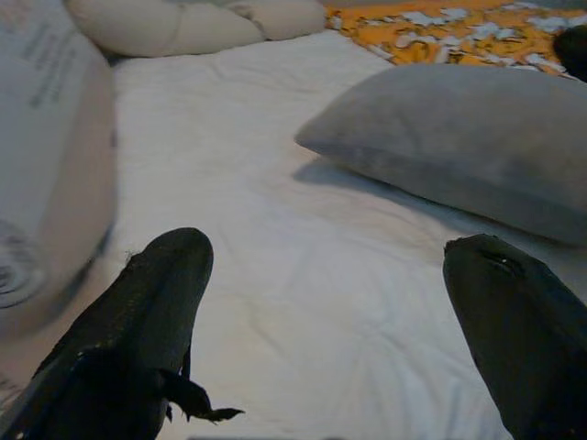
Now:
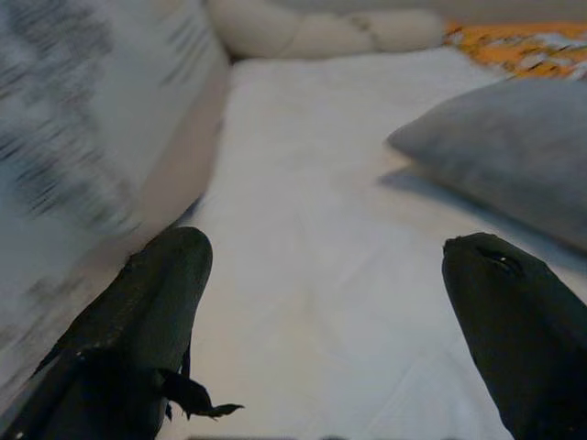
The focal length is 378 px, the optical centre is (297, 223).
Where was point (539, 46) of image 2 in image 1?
[408, 26]
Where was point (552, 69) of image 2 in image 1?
[423, 48]
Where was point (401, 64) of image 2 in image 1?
[290, 52]
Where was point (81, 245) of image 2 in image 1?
out of view
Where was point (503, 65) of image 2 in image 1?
[382, 47]
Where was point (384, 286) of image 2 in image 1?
[320, 284]
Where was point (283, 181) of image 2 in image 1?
[198, 192]
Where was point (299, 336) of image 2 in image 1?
[249, 355]
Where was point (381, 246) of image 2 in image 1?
[308, 244]
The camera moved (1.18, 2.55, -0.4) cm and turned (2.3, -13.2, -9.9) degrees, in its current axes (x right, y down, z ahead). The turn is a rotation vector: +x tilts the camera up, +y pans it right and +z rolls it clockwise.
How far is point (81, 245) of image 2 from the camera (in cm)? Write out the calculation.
Same point in image 1: out of view, so can't triangulate
Depth: about 27.3 cm
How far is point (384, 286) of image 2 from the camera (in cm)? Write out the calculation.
Same point in image 1: (320, 284)
Lens distortion: small
Without the rotation = (320, 284) rotated by (-2.3, 13.2, 9.9) degrees = (397, 313)
Shift in y = 313 - 286 = 27 px
Pixels from centre = 313 - 223 = 90 px
Depth = (focal length * move down - pixels from centre * move ahead) / shift = (378 * 2.55 - 90 * (-0.4)) / 27 = (963.9 - (-36)) / 27 = 999.9 / 27 = 37.0 cm
